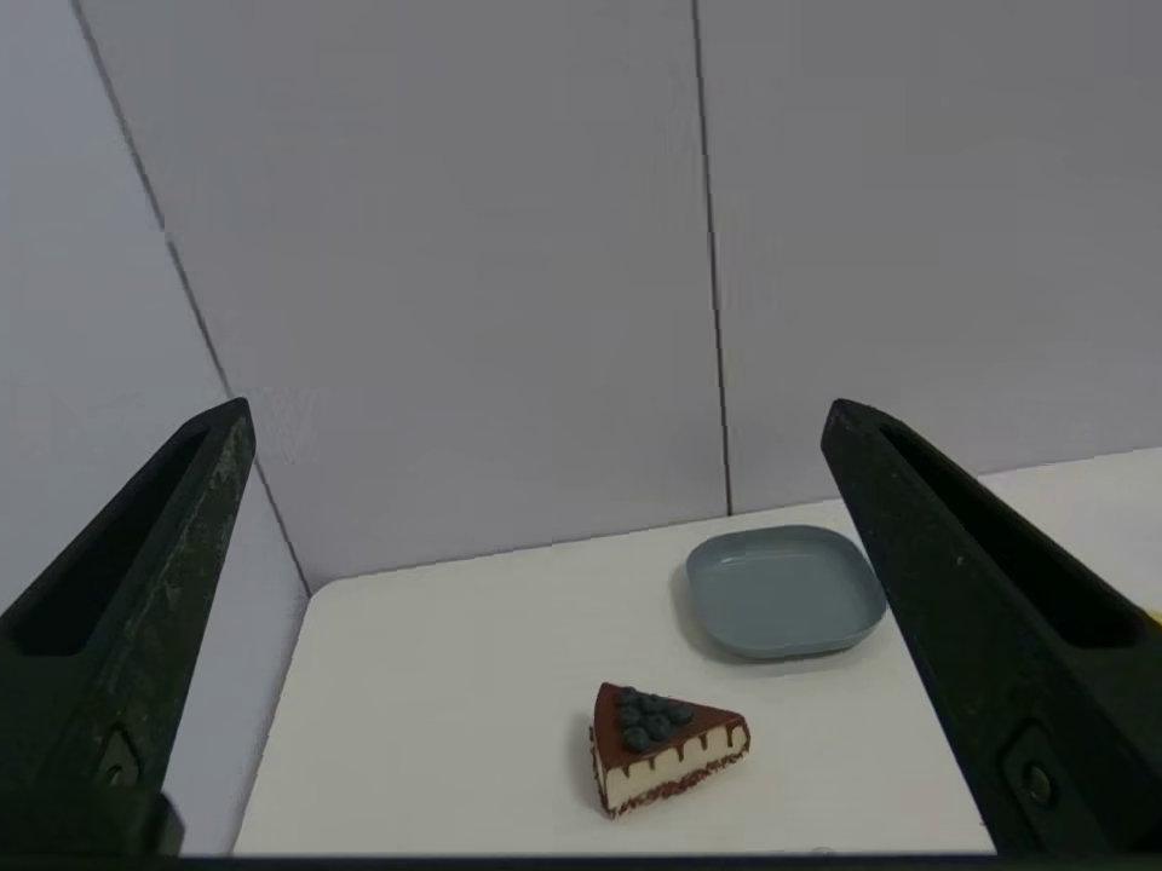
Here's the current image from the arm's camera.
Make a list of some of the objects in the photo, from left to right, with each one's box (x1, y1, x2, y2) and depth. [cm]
- chocolate cake slice: [589, 682, 749, 819]; 45.9 cm
- gray plastic tray: [686, 525, 886, 658]; 59.9 cm

